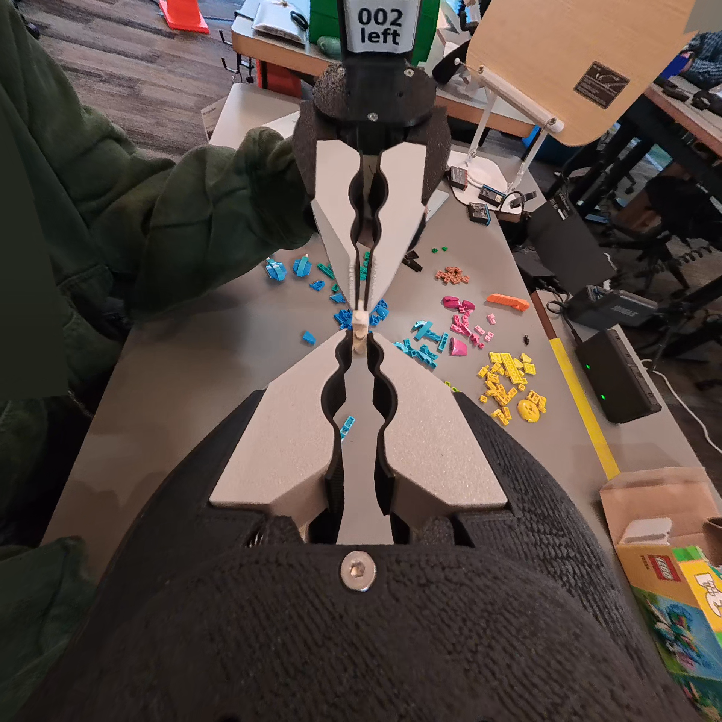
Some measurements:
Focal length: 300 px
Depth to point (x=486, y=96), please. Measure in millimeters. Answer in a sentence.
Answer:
It's about 764 millimeters away.
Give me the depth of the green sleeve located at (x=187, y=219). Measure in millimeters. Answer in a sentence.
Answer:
It's 250 millimeters away.
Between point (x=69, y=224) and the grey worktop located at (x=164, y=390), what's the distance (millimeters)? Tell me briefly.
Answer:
Close to 164 millimeters.
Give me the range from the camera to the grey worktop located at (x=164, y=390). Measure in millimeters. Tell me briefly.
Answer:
311 millimeters, roughly.
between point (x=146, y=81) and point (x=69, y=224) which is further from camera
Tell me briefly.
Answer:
Point (x=146, y=81).
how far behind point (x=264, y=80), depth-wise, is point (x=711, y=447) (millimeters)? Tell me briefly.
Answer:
About 709 millimeters further away.
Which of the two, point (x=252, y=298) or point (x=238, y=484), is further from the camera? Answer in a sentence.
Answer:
Point (x=252, y=298) is the farther one.
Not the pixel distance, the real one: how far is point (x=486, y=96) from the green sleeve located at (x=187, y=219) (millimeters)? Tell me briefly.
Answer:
Approximately 883 millimeters.
